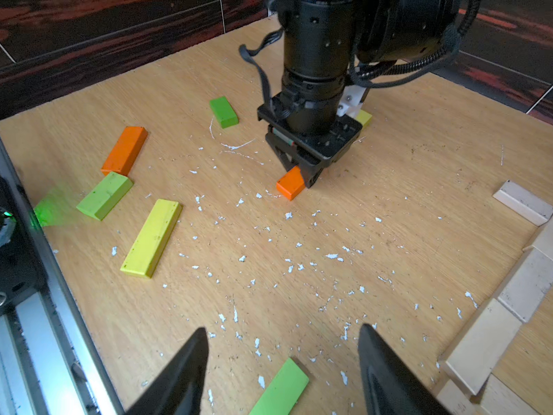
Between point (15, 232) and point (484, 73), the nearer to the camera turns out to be point (15, 232).
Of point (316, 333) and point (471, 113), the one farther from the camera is point (471, 113).
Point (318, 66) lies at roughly 7 inches from the camera.
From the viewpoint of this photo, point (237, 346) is 9 inches away.
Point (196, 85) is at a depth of 18 inches.
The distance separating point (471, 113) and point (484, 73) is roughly 4 inches.
